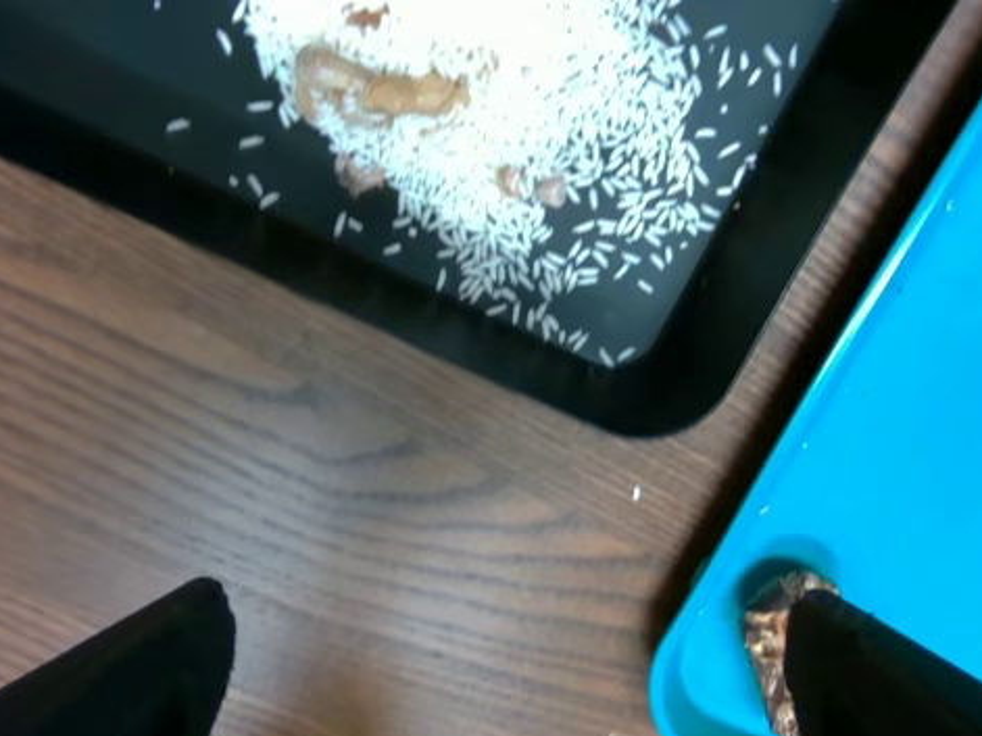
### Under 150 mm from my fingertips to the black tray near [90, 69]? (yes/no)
no

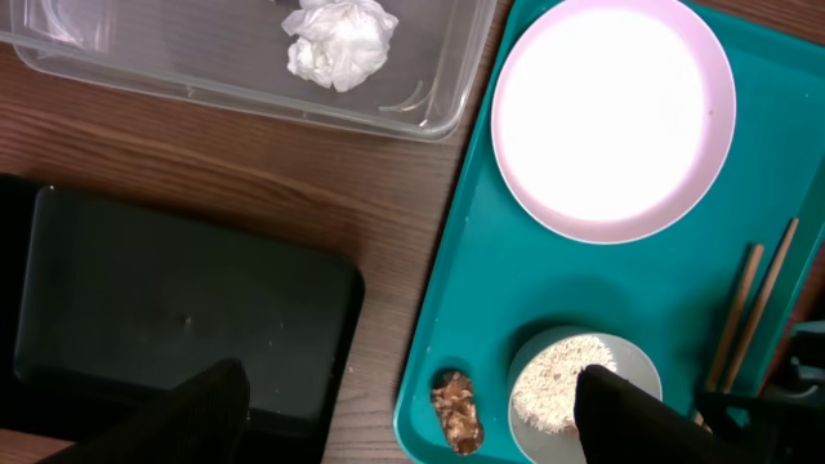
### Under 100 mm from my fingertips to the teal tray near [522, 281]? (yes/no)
no

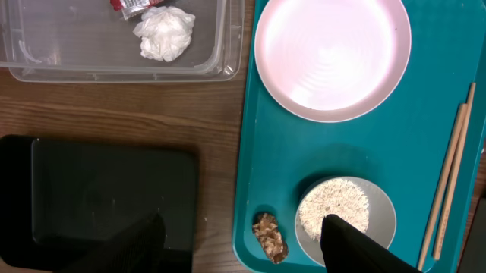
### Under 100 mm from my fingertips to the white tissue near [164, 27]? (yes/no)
no

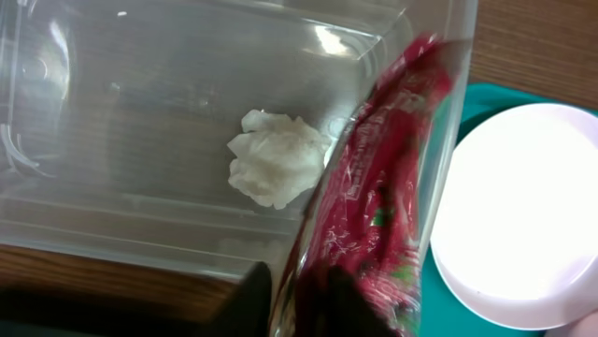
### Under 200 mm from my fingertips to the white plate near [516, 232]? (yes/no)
no

